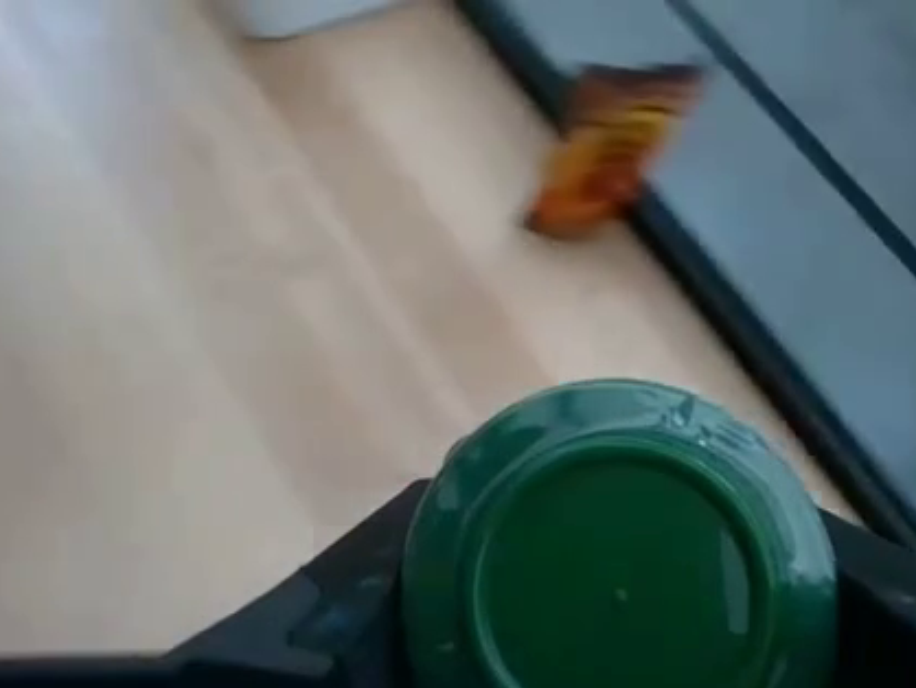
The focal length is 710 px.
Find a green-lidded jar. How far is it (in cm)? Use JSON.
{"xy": [619, 566], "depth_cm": 7.1}
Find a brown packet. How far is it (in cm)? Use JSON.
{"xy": [627, 108], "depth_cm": 33.0}
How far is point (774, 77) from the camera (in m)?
1.813
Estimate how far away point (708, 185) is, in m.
1.616
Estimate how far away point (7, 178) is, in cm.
35.1
